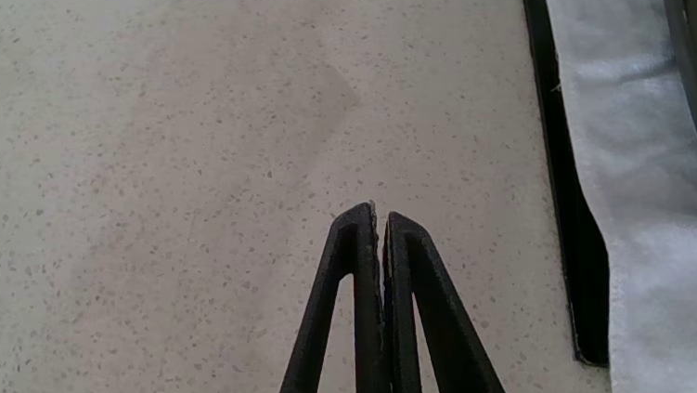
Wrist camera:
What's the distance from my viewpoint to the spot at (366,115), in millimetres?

416 millimetres.

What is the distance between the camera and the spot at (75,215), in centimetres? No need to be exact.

35 centimetres.

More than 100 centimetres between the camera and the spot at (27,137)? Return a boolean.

False

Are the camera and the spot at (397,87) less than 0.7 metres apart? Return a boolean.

True

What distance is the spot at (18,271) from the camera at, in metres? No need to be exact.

0.33 metres.

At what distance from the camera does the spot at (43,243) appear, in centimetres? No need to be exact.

34 centimetres.

